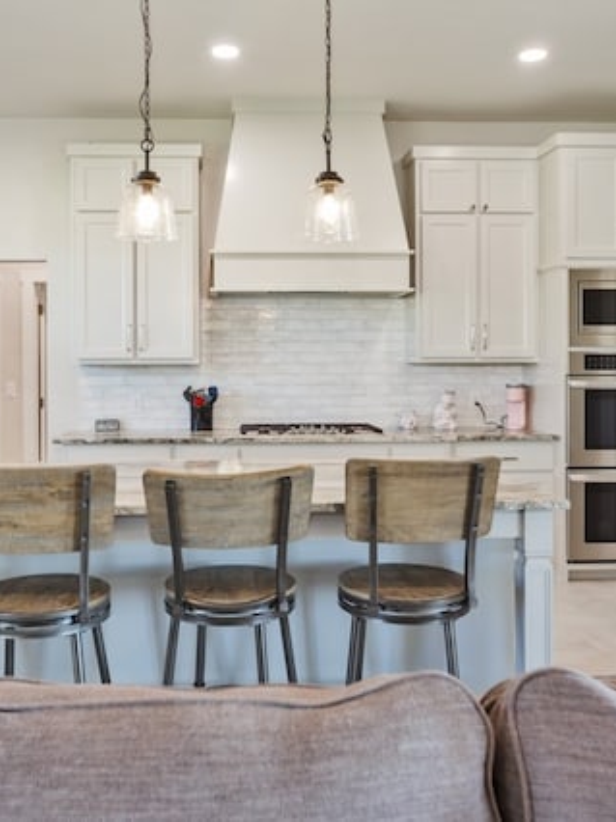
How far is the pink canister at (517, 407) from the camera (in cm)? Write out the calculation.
Edge pixels: (517, 383), (517, 432)
True size ≈ 31.3 cm
Size in the image = 432 - 383 = 49 px
Focal length ≈ 800 px
Depth = focal length × true size / size in the image = 800 × 31.3 / 49 = 511.0 cm
